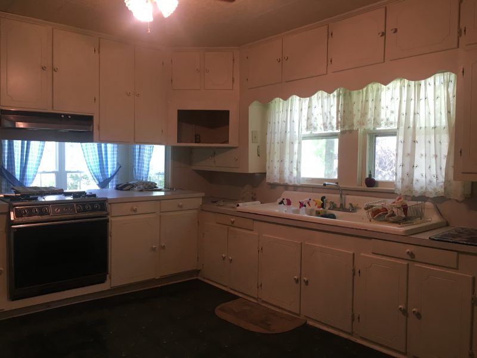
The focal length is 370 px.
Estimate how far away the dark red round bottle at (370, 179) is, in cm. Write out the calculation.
Opposite edges: (369, 170), (369, 187)
Real size: about 13.9 cm
Size in the image = 187 - 170 = 17 px
Depth = focal length * real size / size in the image = 370 * 13.9 / 17 = 302.5 cm
